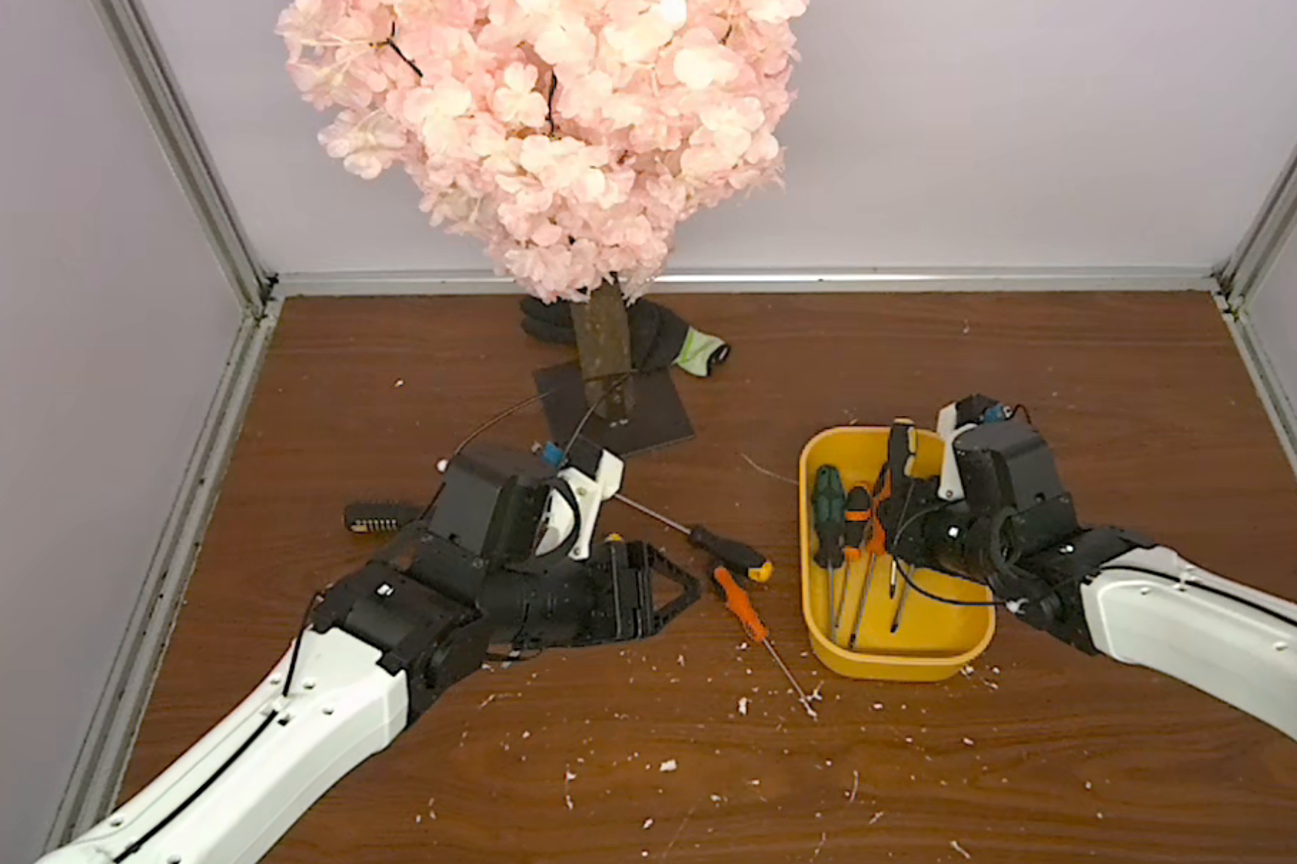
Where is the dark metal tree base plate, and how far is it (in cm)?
(655, 416), 111.3 cm
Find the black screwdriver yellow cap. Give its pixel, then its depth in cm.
(761, 572), 96.6 cm
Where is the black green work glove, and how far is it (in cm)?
(661, 341), 115.5 cm
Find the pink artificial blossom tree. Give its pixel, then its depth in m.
(572, 25), 0.623 m
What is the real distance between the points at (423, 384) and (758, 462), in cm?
38.2
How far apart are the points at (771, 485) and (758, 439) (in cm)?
6.4
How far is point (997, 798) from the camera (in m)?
0.858
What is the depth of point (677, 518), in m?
1.024
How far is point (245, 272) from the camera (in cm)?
123.8
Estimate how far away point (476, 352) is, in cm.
117.0
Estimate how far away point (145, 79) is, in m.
1.021
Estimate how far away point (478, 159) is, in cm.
67.7
